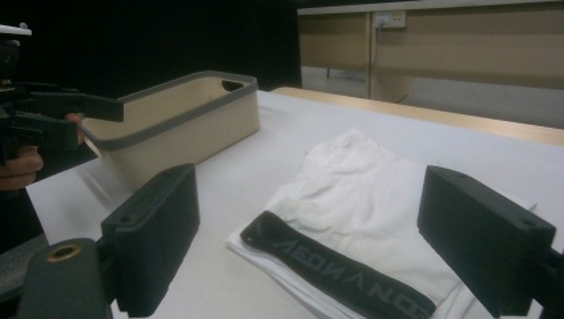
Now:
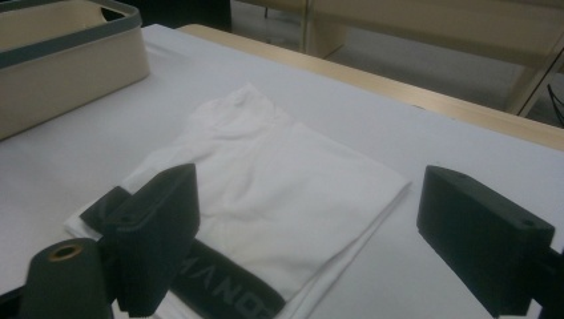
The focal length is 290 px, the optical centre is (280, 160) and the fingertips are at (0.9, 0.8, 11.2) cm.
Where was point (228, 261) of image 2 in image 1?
[372, 270]
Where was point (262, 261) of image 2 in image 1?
[404, 271]
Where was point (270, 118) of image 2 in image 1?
[377, 156]
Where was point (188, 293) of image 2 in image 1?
[343, 294]
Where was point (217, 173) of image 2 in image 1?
[341, 201]
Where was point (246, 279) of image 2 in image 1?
[395, 285]
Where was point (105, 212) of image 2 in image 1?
[261, 230]
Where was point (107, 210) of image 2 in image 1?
[262, 229]
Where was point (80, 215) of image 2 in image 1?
[240, 234]
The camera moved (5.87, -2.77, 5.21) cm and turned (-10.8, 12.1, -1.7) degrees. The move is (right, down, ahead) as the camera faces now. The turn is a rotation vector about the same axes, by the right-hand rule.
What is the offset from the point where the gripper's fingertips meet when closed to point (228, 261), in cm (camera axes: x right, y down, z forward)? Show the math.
Match in image 1: (372, 270)
Lens distortion: small
Without the rotation = (372, 270) rotated by (10.8, -12.1, 1.7) degrees = (303, 209)
Disparity in x = 303 - 228 = 75 px
Pixels from centre = 303 - 280 = 23 px
Depth = (focal length * move right - pixels from centre * move ahead) / disparity = (290 * 5.87 - 23 * 5.21) / 75 = (1702.3 - 119.83) / 75 = 1582.47 / 75 = 21.1 cm
Right of the camera = (x - centre x) * depth / focal length = (228 - 280) * 21.1 / 290 = -3.8 cm
Down from the camera = (y - centre y) * depth / focal length = (261 - 160) * 21.1 / 290 = 7.3 cm
Offset = (right, down, depth) - fingertips = (-3.8, 7.3, 21.1) - (0.9, 0.8, 11.2) = (-4.7, 6.5, 9.9) cm
Between the fingers? no
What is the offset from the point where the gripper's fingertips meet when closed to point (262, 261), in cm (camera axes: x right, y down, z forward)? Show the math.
Match in image 1: (404, 271)
Lens distortion: small
Without the rotation = (404, 271) rotated by (10.8, -12.1, 1.7) degrees = (330, 209)
Disparity in x = 330 - 262 = 68 px
Pixels from centre = 330 - 280 = 50 px
Depth = (focal length * move right - pixels from centre * move ahead) / disparity = (290 * 5.87 - 50 * 5.21) / 68 = (1702.3 - 260.5) / 68 = 1441.8 / 68 = 21.2 cm
Right of the camera = (x - centre x) * depth / focal length = (262 - 280) * 21.2 / 290 = -1.3 cm
Down from the camera = (y - centre y) * depth / focal length = (261 - 160) * 21.2 / 290 = 7.4 cm
Offset = (right, down, depth) - fingertips = (-1.3, 7.4, 21.2) - (0.9, 0.8, 11.2) = (-2.2, 6.6, 10.0) cm
Between the fingers? no
